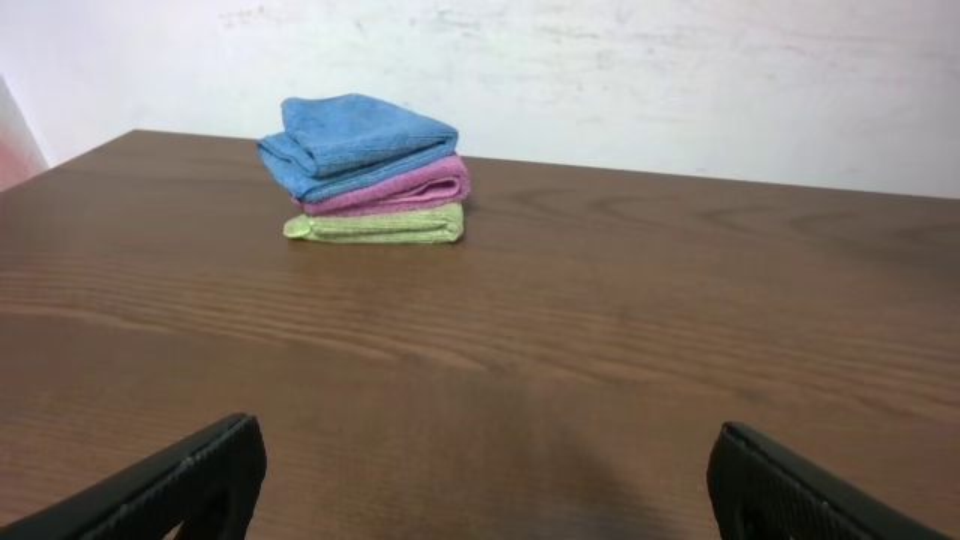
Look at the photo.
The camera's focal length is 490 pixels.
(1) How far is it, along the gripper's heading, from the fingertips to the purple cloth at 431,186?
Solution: approximately 14.5 inches
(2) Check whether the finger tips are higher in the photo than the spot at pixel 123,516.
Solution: yes
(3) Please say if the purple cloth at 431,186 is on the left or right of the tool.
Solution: left
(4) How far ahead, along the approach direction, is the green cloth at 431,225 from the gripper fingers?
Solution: approximately 13.2 inches
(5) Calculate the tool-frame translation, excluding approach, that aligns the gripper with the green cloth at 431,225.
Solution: 1.8 inches left / 3.2 inches down
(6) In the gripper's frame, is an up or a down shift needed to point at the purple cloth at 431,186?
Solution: down
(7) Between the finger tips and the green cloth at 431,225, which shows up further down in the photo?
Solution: the finger tips
